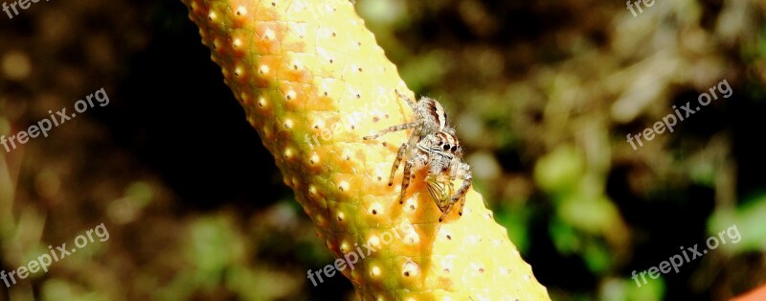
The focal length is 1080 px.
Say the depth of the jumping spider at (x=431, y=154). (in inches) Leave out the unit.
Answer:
3.6
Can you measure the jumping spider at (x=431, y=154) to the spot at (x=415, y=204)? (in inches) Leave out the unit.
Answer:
0.2
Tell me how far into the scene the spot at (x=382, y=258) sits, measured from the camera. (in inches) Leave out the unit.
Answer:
3.6
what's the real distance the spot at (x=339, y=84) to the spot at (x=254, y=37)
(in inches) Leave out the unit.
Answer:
0.3
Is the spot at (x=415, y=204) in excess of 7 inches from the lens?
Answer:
Nope
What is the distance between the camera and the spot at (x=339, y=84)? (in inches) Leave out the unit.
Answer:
3.6
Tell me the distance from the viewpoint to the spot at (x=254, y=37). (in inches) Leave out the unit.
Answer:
3.6
